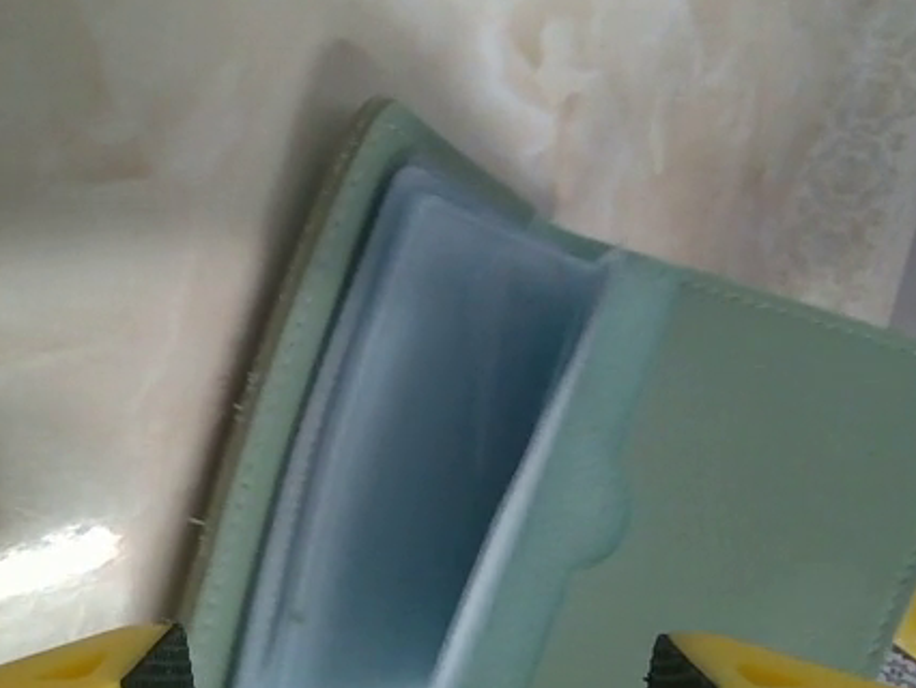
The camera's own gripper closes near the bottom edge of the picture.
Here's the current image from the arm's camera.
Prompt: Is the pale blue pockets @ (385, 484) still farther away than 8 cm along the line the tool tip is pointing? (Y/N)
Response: N

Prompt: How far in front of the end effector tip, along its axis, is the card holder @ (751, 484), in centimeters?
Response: around 5.0 cm

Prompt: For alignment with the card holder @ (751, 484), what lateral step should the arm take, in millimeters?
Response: right by 56 mm

